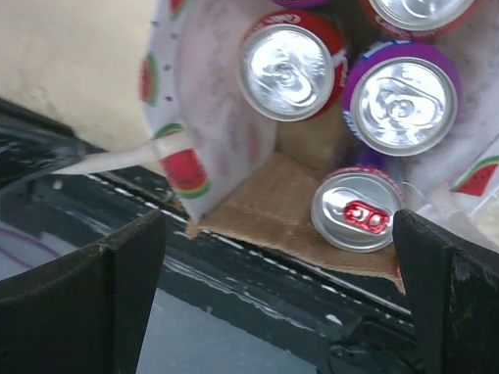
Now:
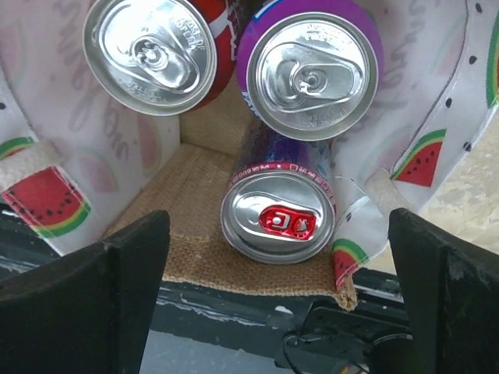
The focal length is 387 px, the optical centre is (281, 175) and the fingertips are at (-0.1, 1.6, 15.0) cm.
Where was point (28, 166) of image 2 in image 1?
[178, 145]
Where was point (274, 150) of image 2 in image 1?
[362, 159]
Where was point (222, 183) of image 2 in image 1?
[308, 185]
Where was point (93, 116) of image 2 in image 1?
[221, 117]
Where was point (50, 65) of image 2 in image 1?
[200, 74]
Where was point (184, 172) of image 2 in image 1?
[277, 173]
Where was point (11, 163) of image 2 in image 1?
[169, 140]
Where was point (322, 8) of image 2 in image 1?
[418, 55]
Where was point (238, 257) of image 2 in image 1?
[320, 240]
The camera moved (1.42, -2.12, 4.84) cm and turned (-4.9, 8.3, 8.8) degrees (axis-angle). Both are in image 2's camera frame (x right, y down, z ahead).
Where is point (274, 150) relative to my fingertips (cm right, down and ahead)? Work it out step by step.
Match in image 1: (362, 159)
Lens distortion: small
Without the rotation = (362, 159) rotated by (4.9, -8.3, -8.8) degrees = (300, 118)
Disparity in y = 118 − 150 = -32 px
Pixels from centre = 118 − 175 = -57 px
Depth = (focal length × move down − pixels from centre × move ahead) ÷ disparity = (387 × (-2.12) − (-57) × 4.84) ÷ (-32) = (-820.44 − (-275.88)) ÷ (-32) = -544.56 ÷ (-32) = 17.0 cm
Right of the camera = (x − centre x) × depth ÷ focal length = (274 − 281) × 17.0 ÷ 387 = -0.3 cm
Down from the camera = (y − centre y) × depth ÷ focal length = (150 − 175) × 17.0 ÷ 387 = -1.1 cm
Offset = (right, down, depth) − fingertips = (-0.3, -1.1, 17.0) − (-0.1, 1.6, 15.0) = (-0.2, -2.7, 2.0) cm
Between the fingers? no
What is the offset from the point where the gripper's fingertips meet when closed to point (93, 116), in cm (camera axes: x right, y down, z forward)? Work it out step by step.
Match in image 1: (221, 117)
Lens distortion: small
Without the rotation = (221, 117) rotated by (4.9, -8.3, -8.8) degrees = (149, 95)
Disparity in x = 149 − 93 = 56 px
Pixels from centre = 149 − 281 = -132 px
Depth = (focal length × move right − pixels from centre × move ahead) ÷ disparity = (387 × 1.42 − (-132) × 4.84) ÷ 56 = (549.54 − (-638.88)) ÷ 56 = 1188.42 ÷ 56 = 21.2 cm
Right of the camera = (x − centre x) × depth ÷ focal length = (93 − 281) × 21.2 ÷ 387 = -10.3 cm
Down from the camera = (y − centre y) × depth ÷ focal length = (116 − 175) × 21.2 ÷ 387 = -3.2 cm
Offset = (right, down, depth) − fingertips = (-10.3, -3.2, 21.2) − (-0.1, 1.6, 15.0) = (-10.2, -4.8, 6.2) cm
Between the fingers? no
